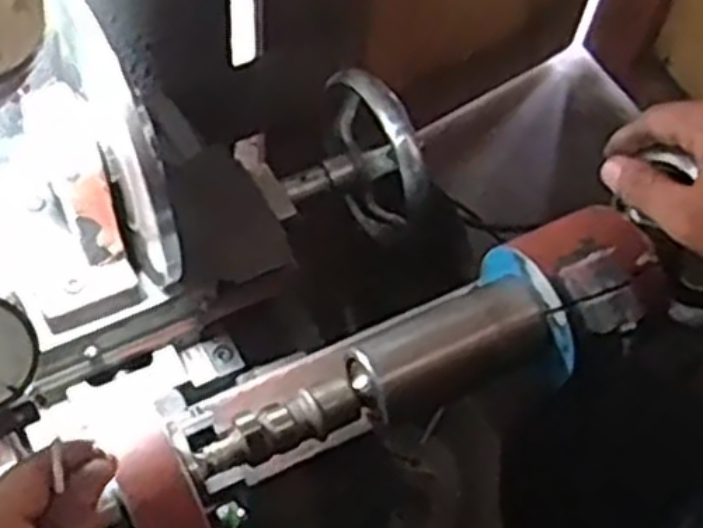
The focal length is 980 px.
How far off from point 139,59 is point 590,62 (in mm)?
988

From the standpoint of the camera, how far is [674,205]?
501 millimetres

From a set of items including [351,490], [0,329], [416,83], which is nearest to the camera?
[0,329]

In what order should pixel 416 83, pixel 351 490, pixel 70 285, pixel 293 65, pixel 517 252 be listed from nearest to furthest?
pixel 517 252, pixel 70 285, pixel 351 490, pixel 293 65, pixel 416 83

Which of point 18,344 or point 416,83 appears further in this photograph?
point 416,83

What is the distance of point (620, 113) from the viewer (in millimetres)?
1620

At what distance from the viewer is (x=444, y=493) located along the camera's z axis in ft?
3.222

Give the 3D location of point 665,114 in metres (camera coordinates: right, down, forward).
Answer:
(0.163, -0.077, 0.530)

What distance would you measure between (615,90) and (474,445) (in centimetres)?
81.9

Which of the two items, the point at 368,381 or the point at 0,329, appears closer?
the point at 0,329

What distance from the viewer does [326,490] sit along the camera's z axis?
94.1 cm

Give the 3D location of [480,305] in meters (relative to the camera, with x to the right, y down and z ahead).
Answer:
(0.066, 0.022, 0.507)

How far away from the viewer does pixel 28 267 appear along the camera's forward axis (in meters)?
0.584

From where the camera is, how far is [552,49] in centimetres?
155.2

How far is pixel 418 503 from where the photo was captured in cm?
96.9

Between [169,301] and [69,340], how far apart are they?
6.9 centimetres

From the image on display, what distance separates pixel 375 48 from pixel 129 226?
3.060 ft

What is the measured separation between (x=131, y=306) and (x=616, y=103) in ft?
3.860

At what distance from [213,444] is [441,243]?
682 mm

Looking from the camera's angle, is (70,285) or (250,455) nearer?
(250,455)

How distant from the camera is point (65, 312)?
0.598 meters

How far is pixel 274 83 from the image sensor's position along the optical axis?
1.072m

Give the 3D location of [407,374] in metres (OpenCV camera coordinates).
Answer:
(0.027, 0.054, 0.478)
